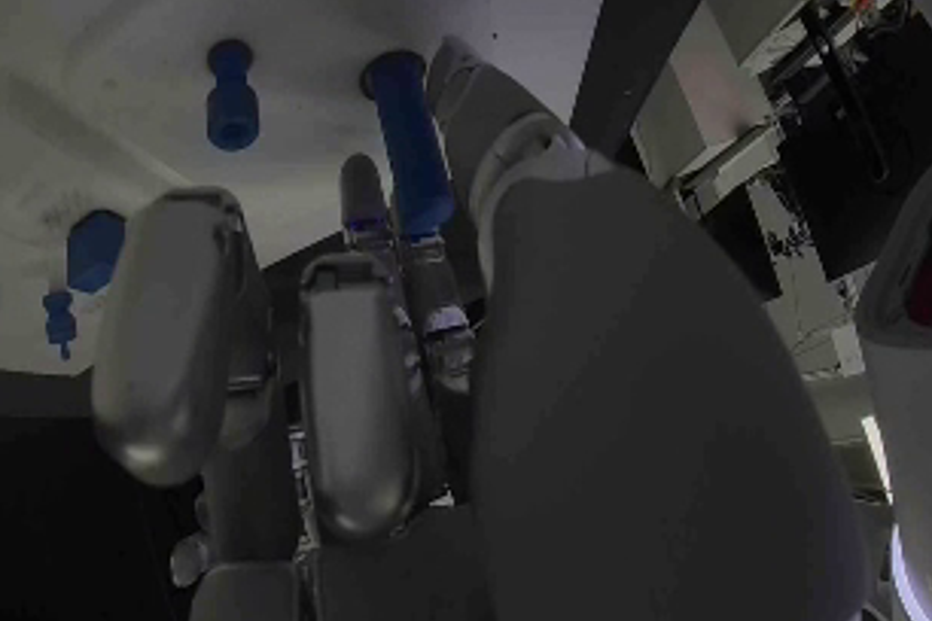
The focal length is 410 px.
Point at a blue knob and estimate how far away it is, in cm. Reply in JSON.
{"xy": [229, 105], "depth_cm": 8.0}
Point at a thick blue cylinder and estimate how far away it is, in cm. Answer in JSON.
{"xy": [424, 190], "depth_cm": 11.2}
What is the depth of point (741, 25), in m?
0.88
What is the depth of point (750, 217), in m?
1.34
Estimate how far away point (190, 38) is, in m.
0.07
